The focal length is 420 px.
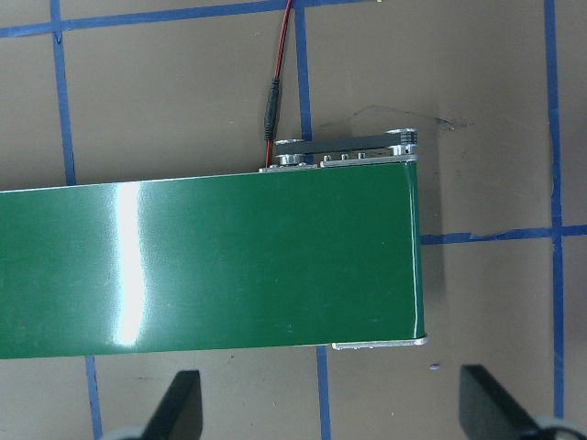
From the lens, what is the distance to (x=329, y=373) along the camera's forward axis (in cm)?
43.5

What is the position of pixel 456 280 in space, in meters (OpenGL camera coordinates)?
(0.156, -0.063, -0.422)

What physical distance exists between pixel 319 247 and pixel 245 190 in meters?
0.08

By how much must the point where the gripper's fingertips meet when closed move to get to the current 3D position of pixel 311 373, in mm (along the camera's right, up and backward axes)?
(2, -101, -276)

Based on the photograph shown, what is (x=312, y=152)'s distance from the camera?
37.6 centimetres

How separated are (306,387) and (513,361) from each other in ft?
0.69

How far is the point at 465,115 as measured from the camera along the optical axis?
1.342 ft

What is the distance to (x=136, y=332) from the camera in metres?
0.37

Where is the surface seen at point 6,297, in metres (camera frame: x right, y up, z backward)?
(-0.259, -0.071, -0.373)

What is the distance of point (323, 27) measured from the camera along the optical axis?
408mm

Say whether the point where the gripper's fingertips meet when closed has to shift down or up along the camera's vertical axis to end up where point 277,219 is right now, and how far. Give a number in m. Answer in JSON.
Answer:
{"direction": "up", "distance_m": 0.058}

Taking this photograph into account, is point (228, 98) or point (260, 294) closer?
point (260, 294)

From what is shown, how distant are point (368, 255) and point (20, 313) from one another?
310 mm

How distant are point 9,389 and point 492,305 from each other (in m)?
0.52

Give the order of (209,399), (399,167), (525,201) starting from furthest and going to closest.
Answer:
(209,399) > (525,201) > (399,167)

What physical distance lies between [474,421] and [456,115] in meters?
0.34

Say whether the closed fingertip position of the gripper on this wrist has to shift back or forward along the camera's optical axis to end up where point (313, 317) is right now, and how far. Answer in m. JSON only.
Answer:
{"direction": "forward", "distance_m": 0.202}

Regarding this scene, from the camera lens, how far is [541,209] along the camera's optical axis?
413 millimetres

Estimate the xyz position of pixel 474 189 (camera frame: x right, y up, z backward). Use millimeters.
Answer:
(172, 27, -414)

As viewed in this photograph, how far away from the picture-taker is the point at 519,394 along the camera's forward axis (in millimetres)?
428

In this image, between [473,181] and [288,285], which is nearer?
[288,285]

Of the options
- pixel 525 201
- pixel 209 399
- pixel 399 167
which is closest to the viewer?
pixel 399 167

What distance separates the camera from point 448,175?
41.4 cm

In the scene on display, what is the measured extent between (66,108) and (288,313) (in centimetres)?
30.2

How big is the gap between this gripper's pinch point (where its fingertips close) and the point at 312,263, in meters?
0.20

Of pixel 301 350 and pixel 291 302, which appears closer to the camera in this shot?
pixel 291 302

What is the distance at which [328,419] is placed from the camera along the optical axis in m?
0.44
